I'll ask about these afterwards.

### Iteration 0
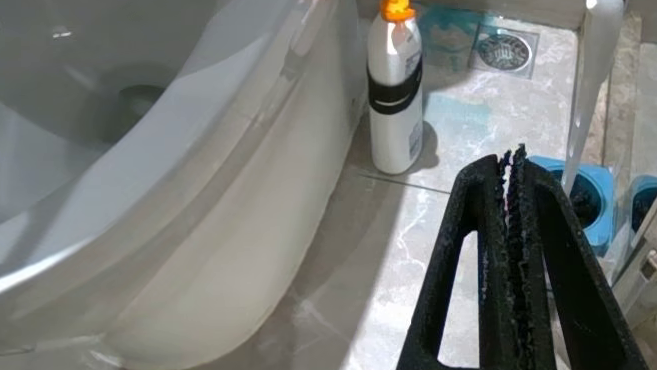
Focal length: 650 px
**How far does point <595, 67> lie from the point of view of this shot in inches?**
roughly 18.2 inches


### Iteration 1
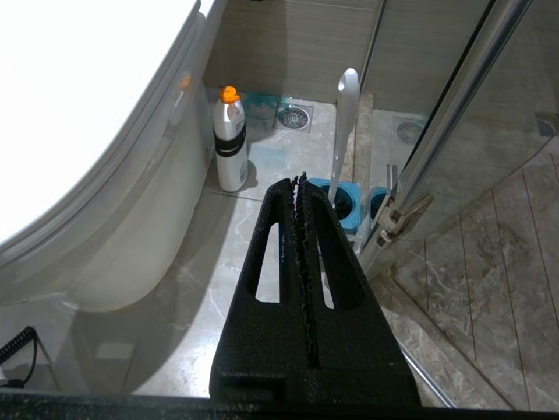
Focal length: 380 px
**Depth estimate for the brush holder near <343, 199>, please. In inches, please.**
roughly 25.4 inches

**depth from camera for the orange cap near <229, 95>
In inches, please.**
roughly 24.6 inches

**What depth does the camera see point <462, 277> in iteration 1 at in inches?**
roughly 28.6 inches

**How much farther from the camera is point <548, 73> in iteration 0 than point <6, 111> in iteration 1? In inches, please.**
21.2 inches


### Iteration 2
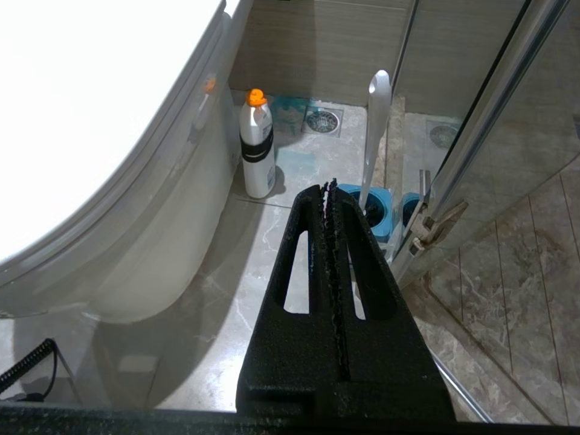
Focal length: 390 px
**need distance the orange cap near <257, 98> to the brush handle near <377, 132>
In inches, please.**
roughly 9.2 inches

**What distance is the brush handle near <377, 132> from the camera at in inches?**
roughly 19.1 inches

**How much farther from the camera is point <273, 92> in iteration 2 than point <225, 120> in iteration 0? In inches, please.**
22.3 inches

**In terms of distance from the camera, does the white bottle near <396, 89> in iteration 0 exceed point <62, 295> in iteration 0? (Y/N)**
Y

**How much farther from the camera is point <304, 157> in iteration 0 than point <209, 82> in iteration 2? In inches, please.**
9.2 inches

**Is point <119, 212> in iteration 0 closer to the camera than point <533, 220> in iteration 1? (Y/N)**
Y

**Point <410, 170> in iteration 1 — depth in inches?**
roughly 16.2 inches

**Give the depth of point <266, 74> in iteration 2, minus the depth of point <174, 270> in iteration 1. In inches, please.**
9.5 inches

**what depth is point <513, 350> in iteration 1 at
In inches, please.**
roughly 26.1 inches

